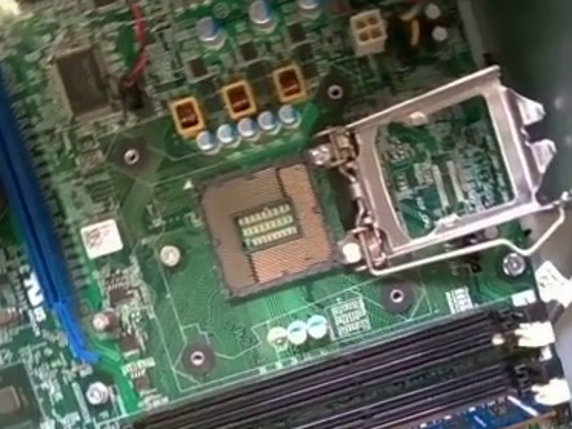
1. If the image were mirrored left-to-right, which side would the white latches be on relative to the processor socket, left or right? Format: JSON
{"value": "left"}
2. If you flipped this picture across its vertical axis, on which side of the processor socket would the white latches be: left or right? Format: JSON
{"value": "left"}
